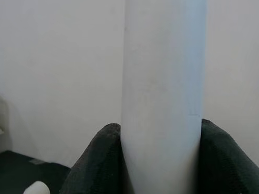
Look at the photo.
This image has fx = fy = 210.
Query: Please verify whether the lens is less than 2 in from the surface at 123,185.
Result: No
Query: Depth estimate for the surface at 202,121, please. Measure in inches. A rough figure will do. Tell me briefly.
Result: About 3 in from the camera.
Query: How far is the surface at 151,107 located from the surface at 171,184 in inches? A rough figure will do. Tell me briefly.
Result: Estimated: 1 in.
Query: The leg at 161,85 — depth in inches? A rough figure will do. Tell me briefly.
Result: Its depth is about 3 in.
Query: Determine whether the surface at 40,143 or the surface at 151,107 is closer to the camera. Tell me briefly.
Result: The surface at 151,107, it seems.
